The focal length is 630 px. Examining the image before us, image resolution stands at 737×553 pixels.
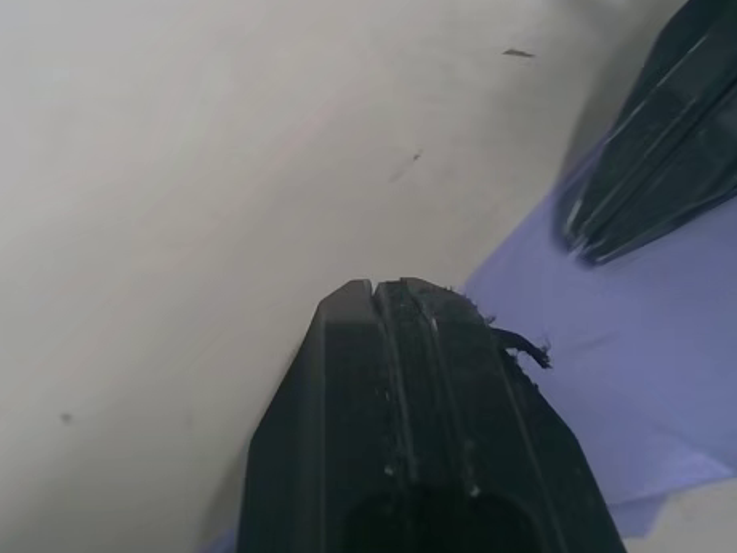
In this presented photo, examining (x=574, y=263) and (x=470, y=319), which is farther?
(x=574, y=263)

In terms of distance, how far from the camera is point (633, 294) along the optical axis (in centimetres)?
10.5

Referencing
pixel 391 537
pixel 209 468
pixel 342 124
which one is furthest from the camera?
pixel 342 124

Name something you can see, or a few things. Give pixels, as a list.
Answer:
- paper (673, 343)

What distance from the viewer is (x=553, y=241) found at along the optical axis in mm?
109

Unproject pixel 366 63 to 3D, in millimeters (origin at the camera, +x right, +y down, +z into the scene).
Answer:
(-1, -46, 135)

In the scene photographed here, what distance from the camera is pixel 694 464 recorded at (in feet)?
0.314

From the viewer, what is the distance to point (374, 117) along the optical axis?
12.8cm

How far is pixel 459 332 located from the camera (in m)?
0.072

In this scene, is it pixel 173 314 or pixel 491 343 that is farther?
pixel 173 314

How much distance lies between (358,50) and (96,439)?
9.4 cm

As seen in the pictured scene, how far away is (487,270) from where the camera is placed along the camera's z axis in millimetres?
110

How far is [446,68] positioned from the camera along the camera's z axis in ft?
0.448

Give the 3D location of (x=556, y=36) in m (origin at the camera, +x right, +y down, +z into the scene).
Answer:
(0.043, -0.055, 0.144)

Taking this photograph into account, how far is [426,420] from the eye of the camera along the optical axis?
63 mm

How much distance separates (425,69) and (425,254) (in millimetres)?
46

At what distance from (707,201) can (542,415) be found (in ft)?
0.185

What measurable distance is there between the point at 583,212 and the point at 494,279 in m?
0.018
